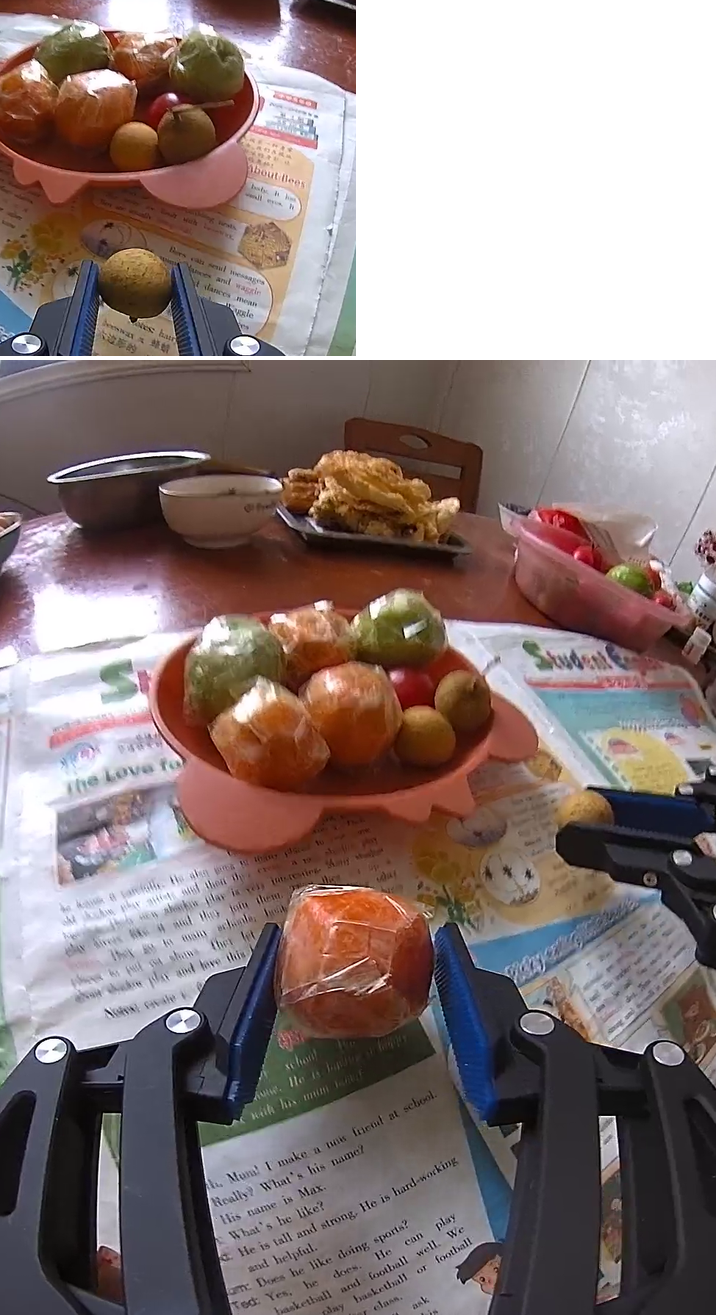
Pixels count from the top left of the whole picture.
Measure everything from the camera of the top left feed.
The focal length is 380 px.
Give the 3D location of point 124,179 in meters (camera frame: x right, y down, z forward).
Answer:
(-0.022, 0.000, 0.153)

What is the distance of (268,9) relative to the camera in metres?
0.339

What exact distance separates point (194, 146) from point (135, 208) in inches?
1.62

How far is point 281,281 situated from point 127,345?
0.069 m

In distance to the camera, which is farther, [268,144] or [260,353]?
[268,144]

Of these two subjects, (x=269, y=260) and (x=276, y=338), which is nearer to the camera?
(x=276, y=338)

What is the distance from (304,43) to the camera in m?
0.294

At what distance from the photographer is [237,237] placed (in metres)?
0.166

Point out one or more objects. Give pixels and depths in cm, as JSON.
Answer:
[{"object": "small round yellow-brown fruit", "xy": [135, 282], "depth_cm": 10.9}, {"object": "pink fruit bowl", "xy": [138, 176], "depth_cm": 15.3}]

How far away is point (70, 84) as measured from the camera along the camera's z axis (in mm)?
174

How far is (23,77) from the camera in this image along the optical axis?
177mm

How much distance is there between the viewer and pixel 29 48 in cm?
22.5

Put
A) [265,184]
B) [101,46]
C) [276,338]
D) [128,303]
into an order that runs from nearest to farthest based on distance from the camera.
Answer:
[128,303], [276,338], [265,184], [101,46]

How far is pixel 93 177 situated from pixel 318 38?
25.3 cm

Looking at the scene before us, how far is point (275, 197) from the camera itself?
18.0 cm

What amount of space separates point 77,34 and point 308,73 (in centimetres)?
15.8

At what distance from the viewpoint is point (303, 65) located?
0.880 ft

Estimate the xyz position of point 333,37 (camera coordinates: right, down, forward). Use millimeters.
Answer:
(146, -128, 307)
